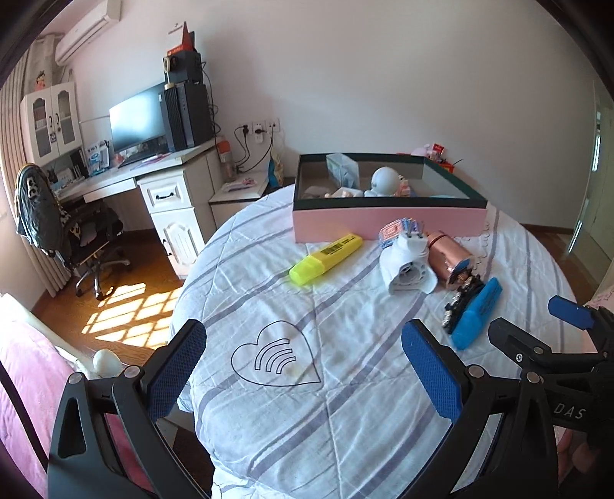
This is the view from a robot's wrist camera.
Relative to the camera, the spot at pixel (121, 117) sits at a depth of 106 centimetres.
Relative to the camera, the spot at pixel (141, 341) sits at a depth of 96 centimetres.
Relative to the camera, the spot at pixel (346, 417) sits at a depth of 13 centimetres.
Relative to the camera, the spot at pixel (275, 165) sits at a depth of 127 centimetres.
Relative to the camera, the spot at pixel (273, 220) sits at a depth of 35 centimetres.
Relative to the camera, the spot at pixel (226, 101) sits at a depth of 119 centimetres.
